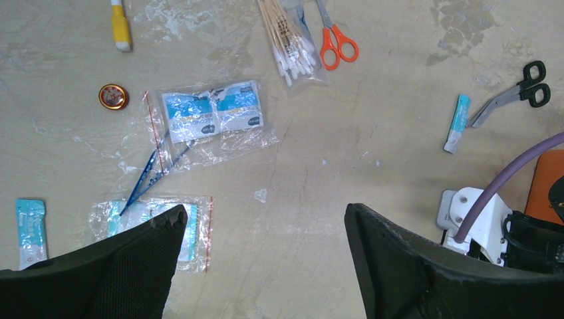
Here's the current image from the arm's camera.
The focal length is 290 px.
From where this photo was taken, how far away is the point at (63, 244)? -> 29.6 centimetres
How far away does the point at (312, 70) sit from the point where this was shot? -> 32.4 centimetres
whats closer to the camera the point at (85, 58) or the point at (431, 38) -> the point at (85, 58)
quick q: the point at (372, 157) under 80 centimetres from the cam? -> yep
distance from camera to the point at (257, 234)? -> 33.8 centimetres
what's the real distance the point at (85, 58) to the point at (63, 244) -> 19.2 centimetres
